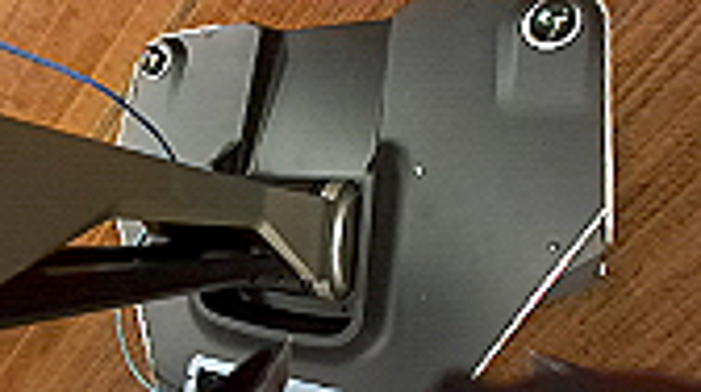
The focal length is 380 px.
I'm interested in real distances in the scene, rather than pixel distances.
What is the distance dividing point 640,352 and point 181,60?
0.789 meters

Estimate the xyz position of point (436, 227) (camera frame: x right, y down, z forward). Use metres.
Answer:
(0.088, 0.032, 0.385)

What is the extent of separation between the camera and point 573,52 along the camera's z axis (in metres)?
0.376

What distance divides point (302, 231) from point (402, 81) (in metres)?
0.223

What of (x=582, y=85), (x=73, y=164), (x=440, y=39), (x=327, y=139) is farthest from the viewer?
(x=327, y=139)

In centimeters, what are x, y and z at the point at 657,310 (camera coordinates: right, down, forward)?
(40.1, 15.0, 49.1)

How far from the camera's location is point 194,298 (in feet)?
1.443

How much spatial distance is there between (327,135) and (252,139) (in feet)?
0.342

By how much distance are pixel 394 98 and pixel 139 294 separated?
1.070 ft

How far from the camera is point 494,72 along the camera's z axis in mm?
398

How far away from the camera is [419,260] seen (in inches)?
15.09

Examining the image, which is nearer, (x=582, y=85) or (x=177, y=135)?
(x=582, y=85)

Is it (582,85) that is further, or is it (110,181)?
(582,85)

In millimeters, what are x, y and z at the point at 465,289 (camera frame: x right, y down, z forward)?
(113, 92, 368)

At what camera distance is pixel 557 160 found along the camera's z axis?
367 millimetres

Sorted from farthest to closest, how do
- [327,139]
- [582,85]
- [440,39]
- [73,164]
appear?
[327,139] > [440,39] > [582,85] > [73,164]

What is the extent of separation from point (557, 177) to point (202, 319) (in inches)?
17.22

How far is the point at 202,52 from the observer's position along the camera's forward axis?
54.3 cm

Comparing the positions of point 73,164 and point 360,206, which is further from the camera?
point 360,206

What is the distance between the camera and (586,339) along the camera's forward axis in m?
0.511

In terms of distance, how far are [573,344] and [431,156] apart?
1.179 ft

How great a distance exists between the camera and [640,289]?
0.489 metres

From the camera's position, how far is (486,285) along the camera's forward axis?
0.364 meters
